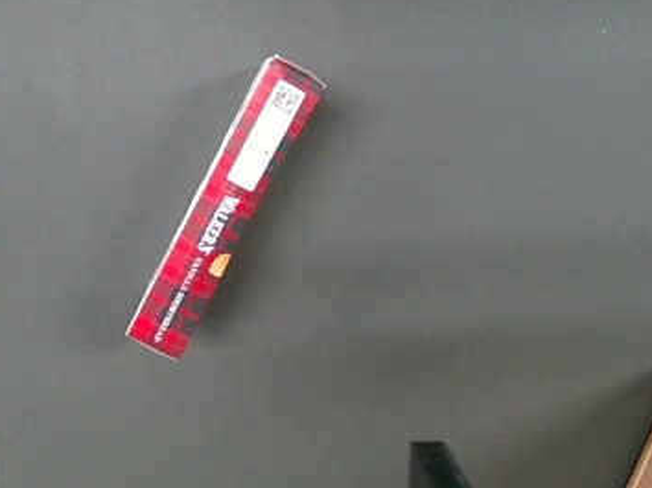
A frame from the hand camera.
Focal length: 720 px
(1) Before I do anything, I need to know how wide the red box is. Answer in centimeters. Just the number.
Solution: 4.0
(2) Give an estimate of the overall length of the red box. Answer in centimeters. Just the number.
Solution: 22.1
